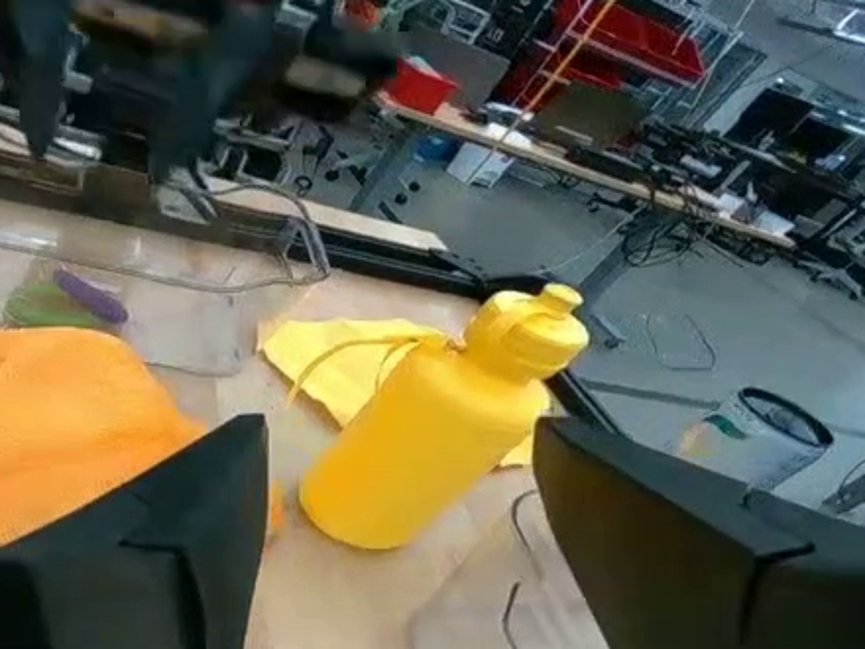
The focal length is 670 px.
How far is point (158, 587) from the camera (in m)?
0.061
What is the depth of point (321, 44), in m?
0.264
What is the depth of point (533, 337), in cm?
30.0
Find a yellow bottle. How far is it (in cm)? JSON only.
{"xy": [459, 404], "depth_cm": 31.6}
